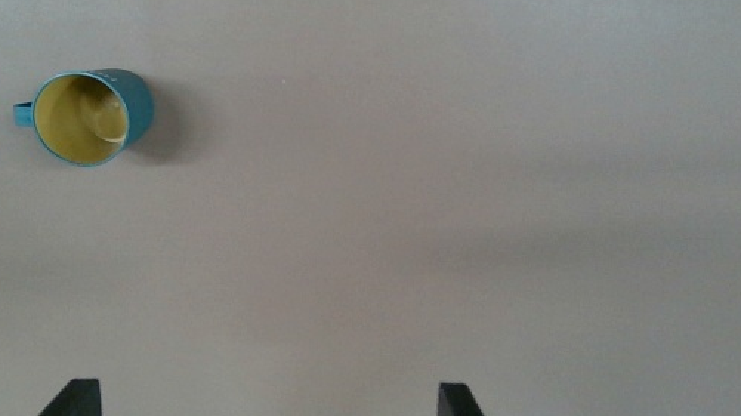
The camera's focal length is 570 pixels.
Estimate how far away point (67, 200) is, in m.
0.602
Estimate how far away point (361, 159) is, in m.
0.592
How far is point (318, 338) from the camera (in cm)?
64.7
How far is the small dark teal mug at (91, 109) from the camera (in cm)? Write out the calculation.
Actual size ≈ 10.8 cm
Opposite edges: (45, 145), (137, 76)
Size in the image = √((137 - 45)² + (145 - 76)²) = 115 px
Depth = focal length · actual size / size in the image = 570 · 10.8 / 115 = 53.5 cm
